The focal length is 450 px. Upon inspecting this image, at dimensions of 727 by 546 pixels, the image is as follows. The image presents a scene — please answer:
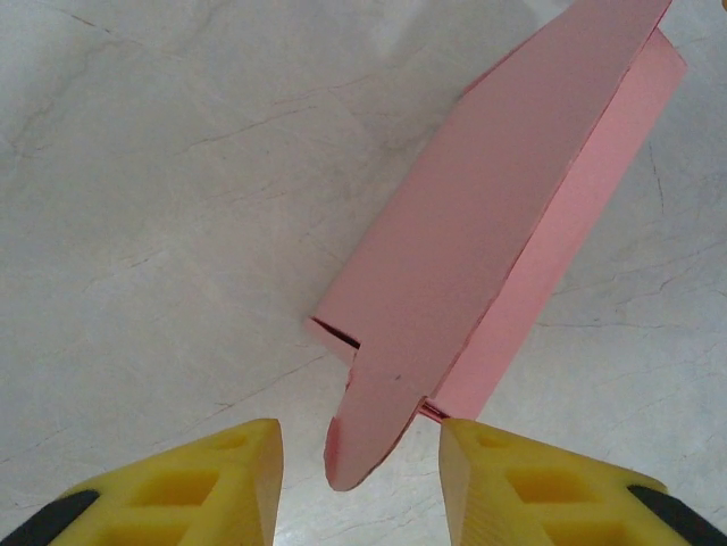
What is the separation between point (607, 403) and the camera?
10.30 inches

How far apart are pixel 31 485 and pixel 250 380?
104 mm

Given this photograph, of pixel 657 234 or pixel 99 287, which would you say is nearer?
pixel 99 287

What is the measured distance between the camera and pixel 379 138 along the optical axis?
23.6 centimetres

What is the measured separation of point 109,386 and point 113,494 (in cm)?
16.4

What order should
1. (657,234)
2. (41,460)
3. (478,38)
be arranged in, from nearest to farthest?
(41,460) → (478,38) → (657,234)

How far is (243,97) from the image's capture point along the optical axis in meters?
0.22

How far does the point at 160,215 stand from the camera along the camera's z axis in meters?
0.21

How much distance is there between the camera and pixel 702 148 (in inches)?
11.11

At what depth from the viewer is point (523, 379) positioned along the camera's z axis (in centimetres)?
25.0

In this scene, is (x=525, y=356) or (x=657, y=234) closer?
(x=525, y=356)

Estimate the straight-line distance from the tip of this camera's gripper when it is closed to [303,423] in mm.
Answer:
139

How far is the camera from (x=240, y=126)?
220mm

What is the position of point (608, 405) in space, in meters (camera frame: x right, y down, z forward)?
(0.149, 0.077, 0.262)

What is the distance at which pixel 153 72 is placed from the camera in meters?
0.21

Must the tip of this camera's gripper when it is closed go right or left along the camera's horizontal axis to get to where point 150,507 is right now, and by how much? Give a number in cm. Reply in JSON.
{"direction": "left", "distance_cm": 2.8}

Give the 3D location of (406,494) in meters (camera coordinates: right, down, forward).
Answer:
(0.026, 0.115, 0.233)

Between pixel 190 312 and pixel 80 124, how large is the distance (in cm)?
10.0

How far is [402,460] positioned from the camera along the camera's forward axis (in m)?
0.23

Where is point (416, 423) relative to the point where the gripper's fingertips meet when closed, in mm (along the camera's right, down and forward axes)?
(31, 44, 143)

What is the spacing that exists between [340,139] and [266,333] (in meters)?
0.11

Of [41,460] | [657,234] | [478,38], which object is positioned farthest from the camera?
[657,234]

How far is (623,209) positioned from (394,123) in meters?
0.15

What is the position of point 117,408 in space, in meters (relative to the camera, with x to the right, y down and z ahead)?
(-0.111, 0.062, 0.205)

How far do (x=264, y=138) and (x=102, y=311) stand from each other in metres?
0.11

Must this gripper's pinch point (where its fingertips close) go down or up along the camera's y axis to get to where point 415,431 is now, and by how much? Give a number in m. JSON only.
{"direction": "down", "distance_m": 0.048}
